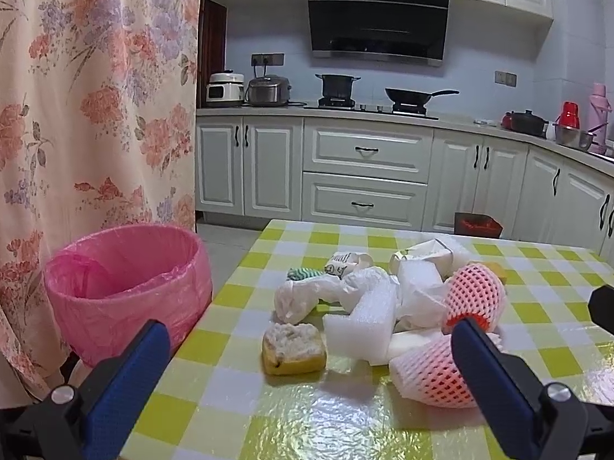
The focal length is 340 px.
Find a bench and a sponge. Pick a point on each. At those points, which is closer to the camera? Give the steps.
Bench: pixel (313, 438), depth ~ 27.0 cm
Sponge: pixel (294, 350), depth ~ 34.9 cm
Compare the depths: 27.0 < 34.9
Answer: bench
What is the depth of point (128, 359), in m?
0.085
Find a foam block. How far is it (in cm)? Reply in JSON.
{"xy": [362, 320], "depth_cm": 32.6}
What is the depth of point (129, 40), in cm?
54.0
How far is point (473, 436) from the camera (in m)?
0.257
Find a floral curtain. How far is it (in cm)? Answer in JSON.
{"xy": [80, 74], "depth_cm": 44.9}
